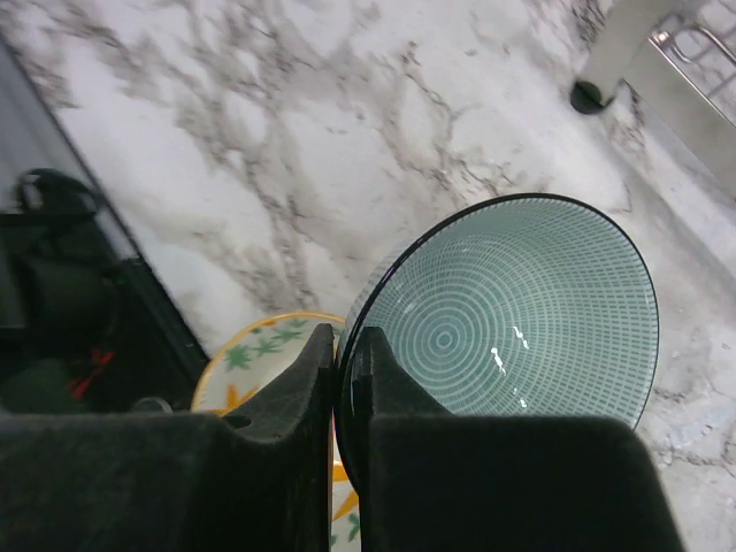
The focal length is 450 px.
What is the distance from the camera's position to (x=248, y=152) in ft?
0.956

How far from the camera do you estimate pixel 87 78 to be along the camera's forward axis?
32.0 cm

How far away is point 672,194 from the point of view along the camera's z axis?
241 millimetres

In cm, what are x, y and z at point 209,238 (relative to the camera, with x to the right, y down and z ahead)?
(-10.4, -2.6, 29.3)

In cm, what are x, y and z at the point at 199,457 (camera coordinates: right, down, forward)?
(-1.2, 1.3, 3.3)

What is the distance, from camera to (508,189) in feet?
0.846

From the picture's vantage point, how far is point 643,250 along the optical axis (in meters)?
0.242

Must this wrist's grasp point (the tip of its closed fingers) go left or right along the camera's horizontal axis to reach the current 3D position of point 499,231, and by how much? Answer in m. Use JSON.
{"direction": "right", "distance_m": 0.050}

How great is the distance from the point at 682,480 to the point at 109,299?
0.342 meters

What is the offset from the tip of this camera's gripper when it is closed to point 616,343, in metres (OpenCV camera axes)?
(0.094, 0.005, 0.010)

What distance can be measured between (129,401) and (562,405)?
26.1 centimetres

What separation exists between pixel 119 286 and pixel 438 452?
311mm

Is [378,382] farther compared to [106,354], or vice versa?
[106,354]

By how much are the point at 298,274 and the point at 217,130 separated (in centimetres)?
11.1

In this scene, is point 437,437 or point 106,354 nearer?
point 437,437

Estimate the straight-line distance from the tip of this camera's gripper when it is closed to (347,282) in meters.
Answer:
0.125

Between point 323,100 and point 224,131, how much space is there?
2.72 inches

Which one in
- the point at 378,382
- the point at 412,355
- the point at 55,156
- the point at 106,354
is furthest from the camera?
the point at 55,156

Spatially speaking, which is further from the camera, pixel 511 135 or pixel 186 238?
pixel 186 238

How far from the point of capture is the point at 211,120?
0.978 feet

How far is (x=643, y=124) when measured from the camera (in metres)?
0.246

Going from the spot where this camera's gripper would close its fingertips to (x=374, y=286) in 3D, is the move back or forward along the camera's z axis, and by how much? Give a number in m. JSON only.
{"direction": "back", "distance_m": 0.029}

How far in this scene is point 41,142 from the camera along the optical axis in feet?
1.065

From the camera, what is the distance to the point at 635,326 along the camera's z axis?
155mm

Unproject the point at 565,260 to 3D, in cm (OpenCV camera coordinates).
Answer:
(6.7, -0.6, 15.6)

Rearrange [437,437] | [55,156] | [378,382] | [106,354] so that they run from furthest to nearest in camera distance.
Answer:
1. [55,156]
2. [106,354]
3. [378,382]
4. [437,437]

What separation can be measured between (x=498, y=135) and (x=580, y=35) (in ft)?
0.238
